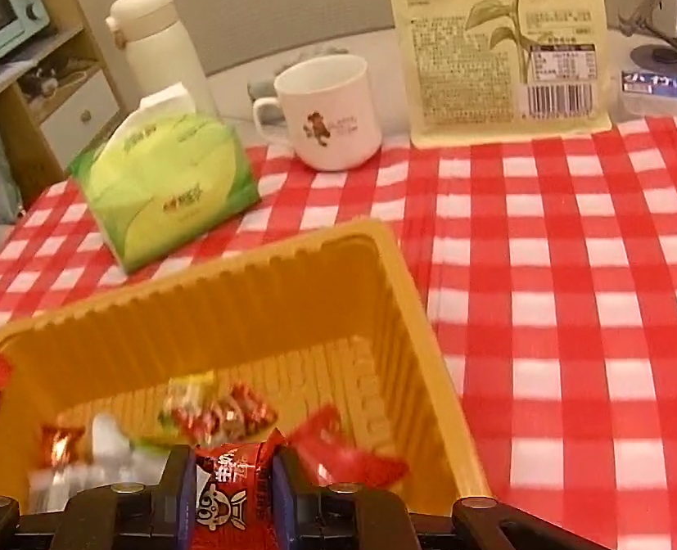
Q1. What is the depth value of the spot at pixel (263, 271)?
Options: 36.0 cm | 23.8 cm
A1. 36.0 cm

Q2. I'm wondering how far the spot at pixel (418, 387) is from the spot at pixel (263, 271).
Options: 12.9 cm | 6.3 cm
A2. 12.9 cm

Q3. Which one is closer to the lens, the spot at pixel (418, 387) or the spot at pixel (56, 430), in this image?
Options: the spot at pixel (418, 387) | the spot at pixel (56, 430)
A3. the spot at pixel (418, 387)

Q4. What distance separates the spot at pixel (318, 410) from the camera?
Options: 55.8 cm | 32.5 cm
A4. 32.5 cm

